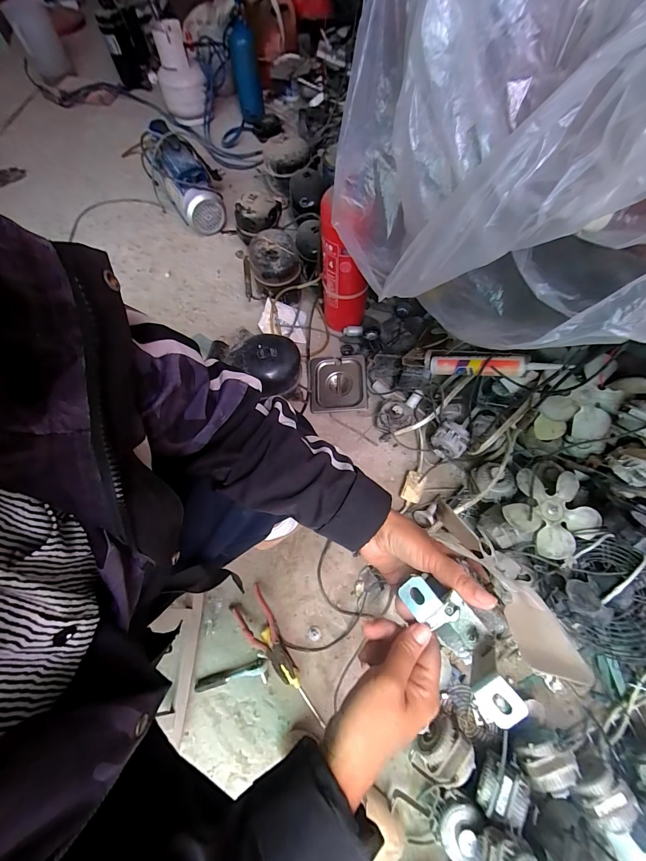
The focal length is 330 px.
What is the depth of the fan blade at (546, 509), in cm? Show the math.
Endpoints: (522, 469), (585, 532)
Actual size: about 19.0 cm
Size in the image = sqrt((585 - 522)^2 + (532 - 469)^2) = 89 px
Depth = focal length * actual size / size in the image = 330 * 19.0 / 89 = 70.4 cm
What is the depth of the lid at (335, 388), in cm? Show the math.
Endpoints: (309, 384), (366, 384)
Actual size: about 16.4 cm
Size in the image = 366 - 309 = 57 px
Depth = focal length * actual size / size in the image = 330 * 16.4 / 57 = 94.9 cm
